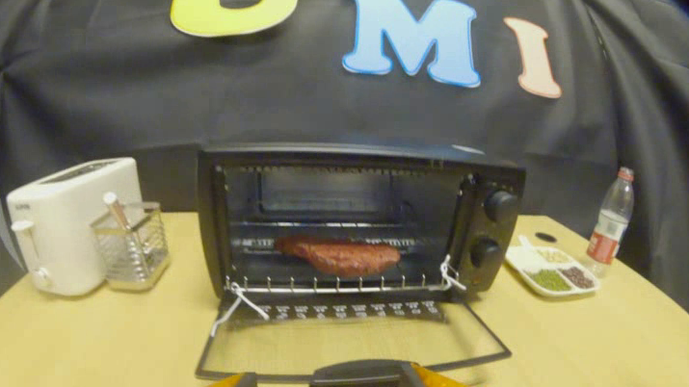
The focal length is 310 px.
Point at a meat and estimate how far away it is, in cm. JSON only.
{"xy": [339, 256], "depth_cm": 33.6}
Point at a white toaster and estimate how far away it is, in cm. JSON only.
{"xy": [65, 221], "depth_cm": 31.0}
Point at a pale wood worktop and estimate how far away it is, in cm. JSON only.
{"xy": [86, 354], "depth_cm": 26.4}
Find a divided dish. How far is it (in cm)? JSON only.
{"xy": [552, 272], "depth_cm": 42.7}
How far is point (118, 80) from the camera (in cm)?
51.7
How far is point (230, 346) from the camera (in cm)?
31.2
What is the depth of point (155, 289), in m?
0.409
